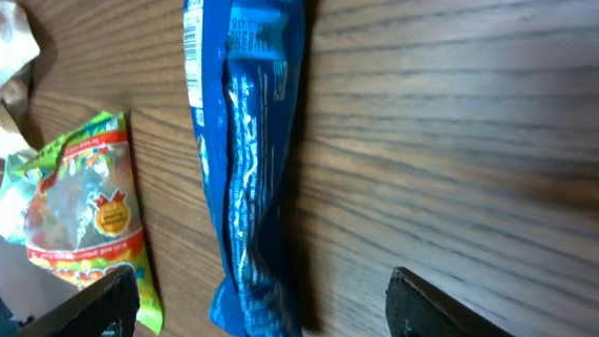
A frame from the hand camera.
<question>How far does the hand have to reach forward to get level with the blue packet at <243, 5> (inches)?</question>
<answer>Approximately 2.2 in</answer>
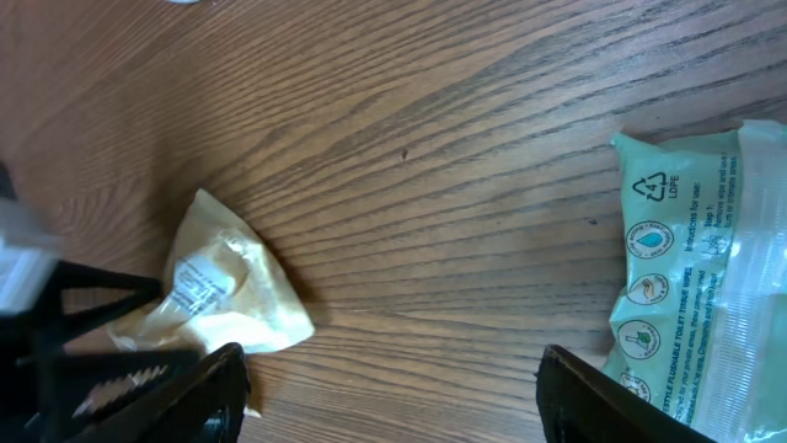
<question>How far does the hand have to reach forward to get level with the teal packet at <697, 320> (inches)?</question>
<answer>Approximately 1.1 in</answer>
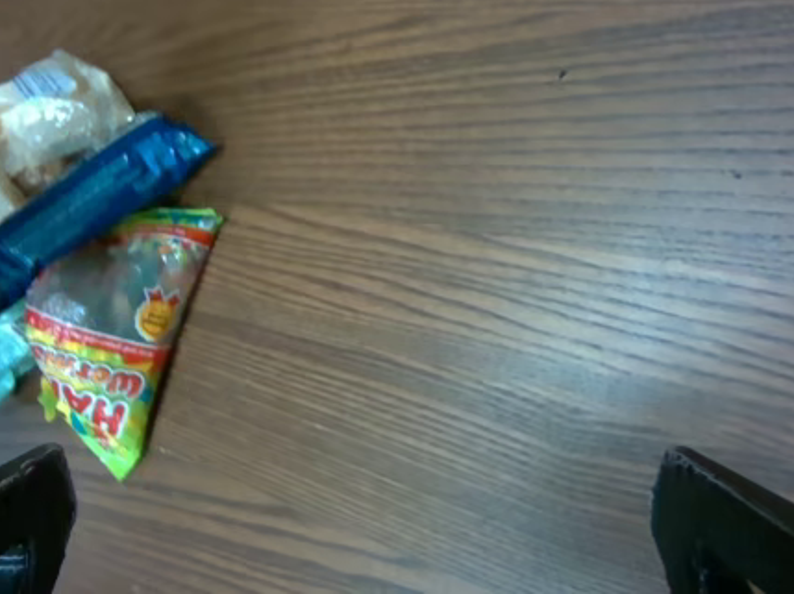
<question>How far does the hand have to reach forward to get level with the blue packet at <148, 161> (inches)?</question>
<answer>Approximately 11.2 in</answer>
